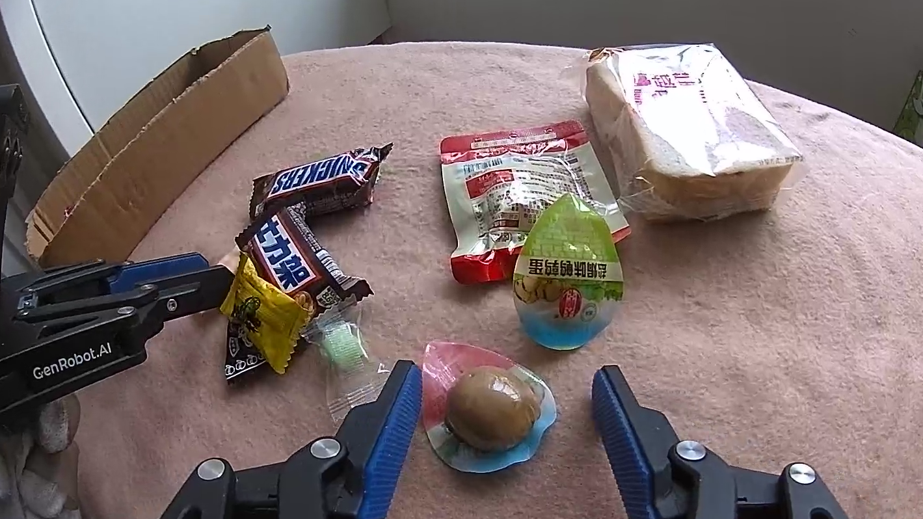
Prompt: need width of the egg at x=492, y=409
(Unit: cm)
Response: 2.7 cm

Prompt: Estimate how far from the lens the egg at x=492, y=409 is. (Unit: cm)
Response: 11.2 cm

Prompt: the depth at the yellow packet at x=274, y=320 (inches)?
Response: 5.2 in

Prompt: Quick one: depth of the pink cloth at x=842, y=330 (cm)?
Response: 12.8 cm

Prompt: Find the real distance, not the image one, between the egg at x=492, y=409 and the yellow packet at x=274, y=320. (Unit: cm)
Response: 8.7 cm

